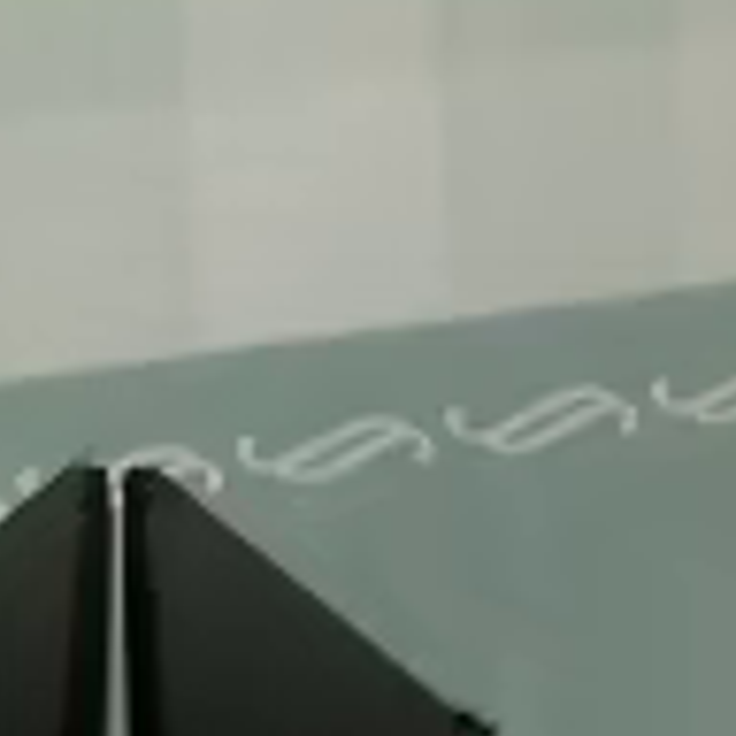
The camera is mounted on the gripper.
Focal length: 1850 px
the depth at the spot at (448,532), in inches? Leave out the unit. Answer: 12.2
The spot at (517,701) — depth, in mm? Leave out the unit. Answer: 322
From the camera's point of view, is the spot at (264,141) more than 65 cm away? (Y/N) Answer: N
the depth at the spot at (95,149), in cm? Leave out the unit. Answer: 27.7
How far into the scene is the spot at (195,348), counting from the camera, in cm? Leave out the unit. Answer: 29.0
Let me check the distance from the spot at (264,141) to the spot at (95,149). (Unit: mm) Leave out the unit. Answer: 26
